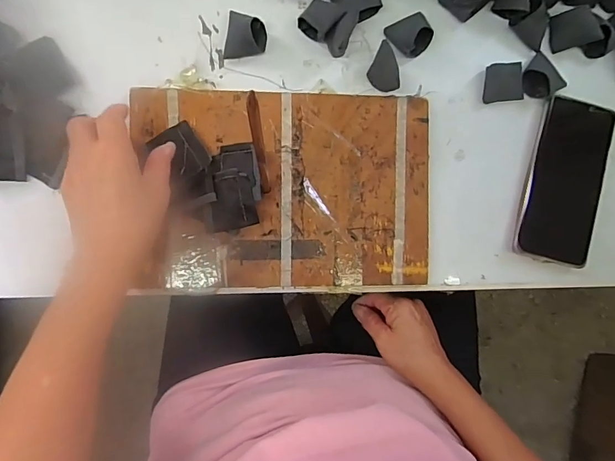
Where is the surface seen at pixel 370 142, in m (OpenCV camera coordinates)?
(0.059, -0.083, 0.388)

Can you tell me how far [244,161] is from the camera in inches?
14.40

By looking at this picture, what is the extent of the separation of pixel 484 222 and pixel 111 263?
1.117 ft

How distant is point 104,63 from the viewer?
0.38 metres

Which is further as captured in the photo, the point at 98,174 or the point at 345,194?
the point at 345,194

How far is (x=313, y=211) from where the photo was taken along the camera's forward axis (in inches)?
15.08

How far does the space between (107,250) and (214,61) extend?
0.21 metres

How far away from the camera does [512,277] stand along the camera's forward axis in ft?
1.35

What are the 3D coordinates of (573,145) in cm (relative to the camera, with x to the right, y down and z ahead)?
(26.9, -8.6, 41.8)

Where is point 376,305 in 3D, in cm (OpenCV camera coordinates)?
(7.5, 8.1, 44.9)

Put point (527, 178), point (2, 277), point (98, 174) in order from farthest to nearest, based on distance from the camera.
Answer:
1. point (527, 178)
2. point (2, 277)
3. point (98, 174)

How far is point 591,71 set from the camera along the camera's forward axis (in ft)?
1.38

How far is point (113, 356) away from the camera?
44.1cm

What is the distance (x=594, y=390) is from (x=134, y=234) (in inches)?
51.15

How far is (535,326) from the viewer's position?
1.21 m

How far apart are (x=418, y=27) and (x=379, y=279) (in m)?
0.23

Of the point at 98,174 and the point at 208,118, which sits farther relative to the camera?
the point at 208,118

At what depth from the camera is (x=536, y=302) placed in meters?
1.21

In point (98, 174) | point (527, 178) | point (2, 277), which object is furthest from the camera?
point (527, 178)

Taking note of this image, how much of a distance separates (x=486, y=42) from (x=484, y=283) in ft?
0.79

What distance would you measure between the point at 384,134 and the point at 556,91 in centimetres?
18.8

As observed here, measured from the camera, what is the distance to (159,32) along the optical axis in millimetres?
383
